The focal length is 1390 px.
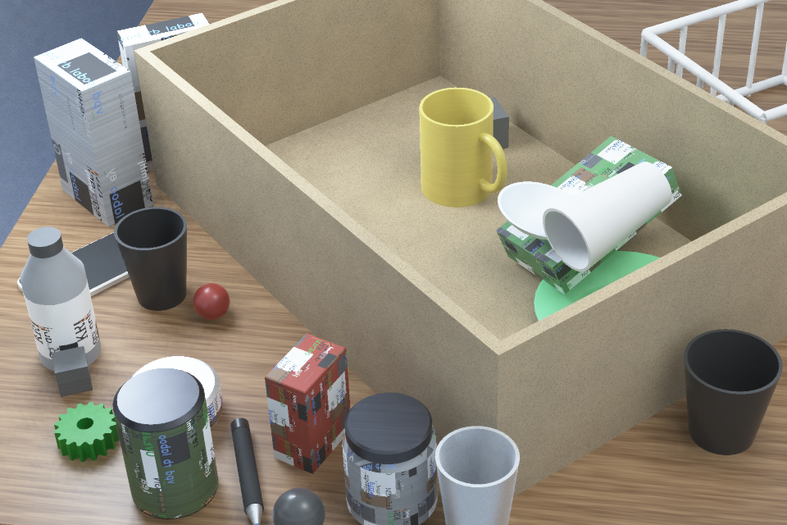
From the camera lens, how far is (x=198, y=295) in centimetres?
134.4

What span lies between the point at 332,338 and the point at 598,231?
0.267 meters

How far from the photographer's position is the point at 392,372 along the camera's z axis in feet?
4.021

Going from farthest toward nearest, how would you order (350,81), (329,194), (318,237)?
(350,81) > (329,194) > (318,237)

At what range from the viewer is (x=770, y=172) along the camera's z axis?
130.0cm

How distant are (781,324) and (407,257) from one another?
1.238ft

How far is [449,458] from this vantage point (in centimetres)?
109.9

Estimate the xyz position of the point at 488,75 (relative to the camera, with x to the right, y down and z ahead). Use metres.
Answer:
(0.111, -0.219, 1.626)

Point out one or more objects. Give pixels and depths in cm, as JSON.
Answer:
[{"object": "block", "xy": [72, 371], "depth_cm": 126.9}, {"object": "bottle", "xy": [58, 298], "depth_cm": 125.7}]

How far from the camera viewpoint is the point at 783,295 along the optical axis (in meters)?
1.274

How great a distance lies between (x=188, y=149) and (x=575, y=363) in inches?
20.07

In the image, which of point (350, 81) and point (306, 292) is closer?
point (306, 292)

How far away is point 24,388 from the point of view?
1.294 metres

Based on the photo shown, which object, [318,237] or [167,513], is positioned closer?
[167,513]

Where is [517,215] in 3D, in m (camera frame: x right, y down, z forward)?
(0.120, -0.046, 1.346)

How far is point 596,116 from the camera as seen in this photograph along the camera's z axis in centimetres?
148.5

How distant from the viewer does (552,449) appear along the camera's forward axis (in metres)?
1.168

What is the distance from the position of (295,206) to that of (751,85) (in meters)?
0.663
